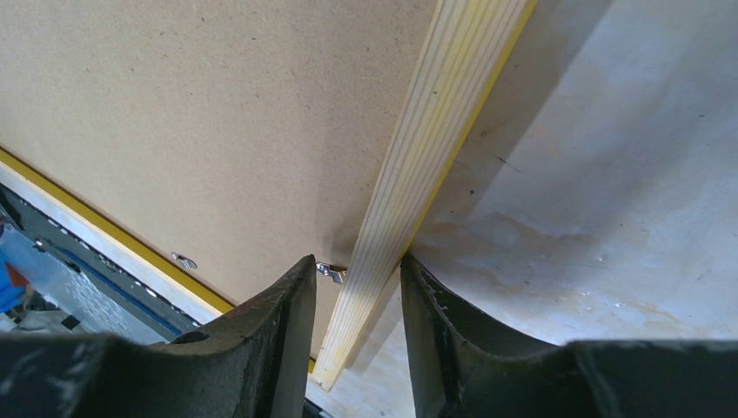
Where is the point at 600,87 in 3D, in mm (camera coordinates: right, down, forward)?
(50, -27, 81)

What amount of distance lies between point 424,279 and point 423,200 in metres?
0.024

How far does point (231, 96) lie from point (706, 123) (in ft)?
0.445

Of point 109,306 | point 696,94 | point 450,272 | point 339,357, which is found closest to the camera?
point 696,94

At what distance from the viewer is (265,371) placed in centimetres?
6.7

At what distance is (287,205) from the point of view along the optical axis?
0.161 m

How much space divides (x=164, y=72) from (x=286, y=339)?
0.119m

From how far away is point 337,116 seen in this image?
120mm

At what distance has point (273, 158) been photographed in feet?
0.481

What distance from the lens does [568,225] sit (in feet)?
0.344

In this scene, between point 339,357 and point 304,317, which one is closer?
point 304,317

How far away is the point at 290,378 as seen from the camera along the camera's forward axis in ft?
0.293

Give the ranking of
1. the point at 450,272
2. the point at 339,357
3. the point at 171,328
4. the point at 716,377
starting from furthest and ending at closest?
the point at 171,328 > the point at 339,357 > the point at 450,272 > the point at 716,377

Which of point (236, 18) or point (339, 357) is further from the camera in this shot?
point (339, 357)

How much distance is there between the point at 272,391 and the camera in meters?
0.073

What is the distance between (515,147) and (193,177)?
0.149m

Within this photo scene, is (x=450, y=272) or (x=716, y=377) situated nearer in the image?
(x=716, y=377)

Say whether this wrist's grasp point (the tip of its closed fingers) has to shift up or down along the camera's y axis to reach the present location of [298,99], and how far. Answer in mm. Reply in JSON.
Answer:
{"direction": "up", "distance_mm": 57}

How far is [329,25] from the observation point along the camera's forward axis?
10.2 centimetres

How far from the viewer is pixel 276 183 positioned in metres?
0.155

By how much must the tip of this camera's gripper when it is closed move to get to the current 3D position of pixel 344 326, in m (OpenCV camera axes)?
(-0.008, 0.035, 0.033)

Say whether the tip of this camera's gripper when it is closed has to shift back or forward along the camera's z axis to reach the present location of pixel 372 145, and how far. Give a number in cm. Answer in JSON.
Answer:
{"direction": "back", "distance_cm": 2.8}

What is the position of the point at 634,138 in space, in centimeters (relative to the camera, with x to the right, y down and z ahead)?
(5.9, -1.6, 8.3)

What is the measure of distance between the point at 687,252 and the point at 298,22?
11.9 centimetres

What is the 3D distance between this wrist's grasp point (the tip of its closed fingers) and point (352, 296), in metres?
0.021

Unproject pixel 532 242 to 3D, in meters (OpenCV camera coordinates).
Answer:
(0.050, 0.009, 0.115)
